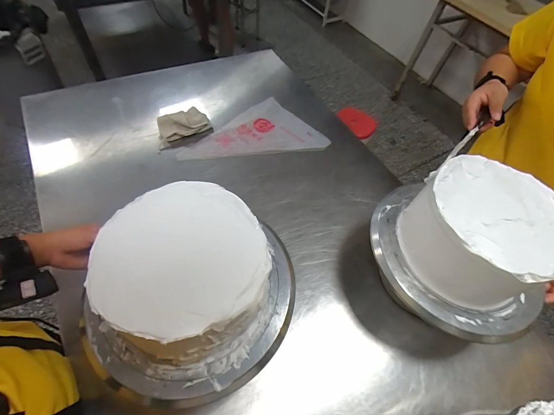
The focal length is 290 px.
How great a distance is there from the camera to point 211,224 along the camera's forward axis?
0.363 metres

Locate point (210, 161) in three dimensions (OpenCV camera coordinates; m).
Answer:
(-0.165, -0.114, 0.722)

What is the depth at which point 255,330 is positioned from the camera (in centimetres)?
39.6

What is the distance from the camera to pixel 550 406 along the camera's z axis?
1.027 ft

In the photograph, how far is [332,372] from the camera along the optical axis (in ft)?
1.653

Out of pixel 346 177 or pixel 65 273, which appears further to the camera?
pixel 346 177

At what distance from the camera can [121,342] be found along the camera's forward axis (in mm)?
373

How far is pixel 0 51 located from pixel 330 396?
181.2cm

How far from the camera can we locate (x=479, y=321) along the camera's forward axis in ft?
1.416

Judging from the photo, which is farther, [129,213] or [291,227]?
[291,227]

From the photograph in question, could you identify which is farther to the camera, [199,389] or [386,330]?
[386,330]

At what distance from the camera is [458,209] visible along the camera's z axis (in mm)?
403

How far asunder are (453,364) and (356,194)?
39.7 centimetres

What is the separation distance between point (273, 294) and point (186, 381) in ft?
0.511

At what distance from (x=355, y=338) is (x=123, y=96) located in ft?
2.831

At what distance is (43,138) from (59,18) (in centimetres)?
167.5

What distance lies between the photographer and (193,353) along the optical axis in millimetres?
338

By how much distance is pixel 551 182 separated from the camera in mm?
579

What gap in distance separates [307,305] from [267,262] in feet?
0.867

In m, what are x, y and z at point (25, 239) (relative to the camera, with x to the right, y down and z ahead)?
(-0.365, 0.046, 0.423)

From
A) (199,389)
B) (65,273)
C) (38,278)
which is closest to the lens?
(199,389)

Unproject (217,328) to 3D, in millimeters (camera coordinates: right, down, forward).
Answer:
(-62, 126, 300)

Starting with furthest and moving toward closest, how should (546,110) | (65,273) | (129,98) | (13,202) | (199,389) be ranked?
1. (13,202)
2. (129,98)
3. (546,110)
4. (65,273)
5. (199,389)
